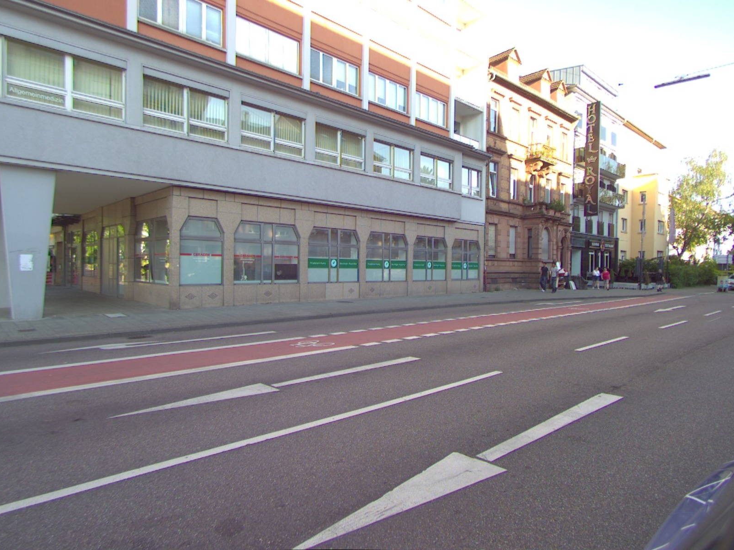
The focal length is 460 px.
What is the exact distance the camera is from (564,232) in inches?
1422

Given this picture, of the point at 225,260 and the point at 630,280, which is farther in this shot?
the point at 630,280

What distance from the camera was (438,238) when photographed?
25863mm

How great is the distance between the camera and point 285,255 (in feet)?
58.9

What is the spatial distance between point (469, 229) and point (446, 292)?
424cm

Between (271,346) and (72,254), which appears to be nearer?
(271,346)

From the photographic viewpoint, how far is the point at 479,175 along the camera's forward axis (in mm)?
28183

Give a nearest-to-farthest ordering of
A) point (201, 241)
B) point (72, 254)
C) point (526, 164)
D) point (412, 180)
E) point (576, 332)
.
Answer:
1. point (576, 332)
2. point (201, 241)
3. point (412, 180)
4. point (72, 254)
5. point (526, 164)

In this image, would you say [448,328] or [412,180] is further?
[412,180]

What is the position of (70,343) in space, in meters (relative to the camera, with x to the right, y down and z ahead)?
(-6.34, 1.41, 9.33)

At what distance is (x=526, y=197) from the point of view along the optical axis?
3183 cm

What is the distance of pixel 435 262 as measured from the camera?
24.9m

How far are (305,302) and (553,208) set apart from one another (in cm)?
2095

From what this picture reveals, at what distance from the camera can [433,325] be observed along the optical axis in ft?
41.3

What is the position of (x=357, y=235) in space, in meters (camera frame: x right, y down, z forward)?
(-0.44, -1.73, 20.69)

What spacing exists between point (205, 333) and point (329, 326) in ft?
10.9

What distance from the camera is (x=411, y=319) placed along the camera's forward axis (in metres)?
14.3

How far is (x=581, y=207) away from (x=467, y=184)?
16.8m

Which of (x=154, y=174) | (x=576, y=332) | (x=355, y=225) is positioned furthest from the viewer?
(x=355, y=225)

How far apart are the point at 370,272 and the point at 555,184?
20589mm

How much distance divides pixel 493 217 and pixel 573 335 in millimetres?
18897

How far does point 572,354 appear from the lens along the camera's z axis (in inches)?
333

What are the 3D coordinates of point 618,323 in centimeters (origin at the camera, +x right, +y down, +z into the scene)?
(719, 134, 1365)
